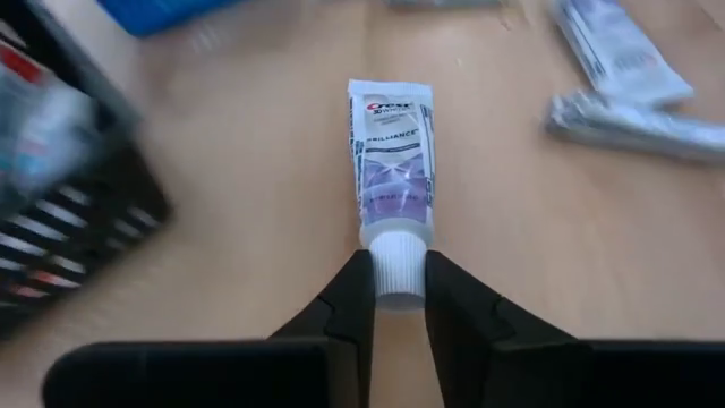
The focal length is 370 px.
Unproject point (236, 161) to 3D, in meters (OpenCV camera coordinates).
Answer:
(-0.060, -0.021, 0.169)

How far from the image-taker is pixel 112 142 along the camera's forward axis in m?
0.103

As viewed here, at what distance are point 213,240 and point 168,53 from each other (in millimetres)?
147

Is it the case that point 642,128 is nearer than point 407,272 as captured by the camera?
No

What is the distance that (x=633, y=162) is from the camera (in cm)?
14.8

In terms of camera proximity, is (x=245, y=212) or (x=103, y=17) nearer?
(x=245, y=212)

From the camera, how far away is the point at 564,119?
0.496 feet

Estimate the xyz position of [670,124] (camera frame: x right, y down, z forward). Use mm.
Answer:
(120, -33, 143)

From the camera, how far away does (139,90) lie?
0.207 meters

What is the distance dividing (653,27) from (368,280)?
0.722 feet

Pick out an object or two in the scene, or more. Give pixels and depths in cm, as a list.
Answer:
- toothpaste tube (392,170): 11.6 cm

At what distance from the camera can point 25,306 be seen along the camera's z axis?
4.84 inches

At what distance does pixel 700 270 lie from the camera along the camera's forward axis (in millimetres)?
122

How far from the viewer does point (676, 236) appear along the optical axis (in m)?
0.129

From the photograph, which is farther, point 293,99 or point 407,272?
point 293,99

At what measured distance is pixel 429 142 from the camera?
123mm

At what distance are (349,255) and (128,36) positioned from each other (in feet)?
0.741

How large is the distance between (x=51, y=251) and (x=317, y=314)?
0.100 metres
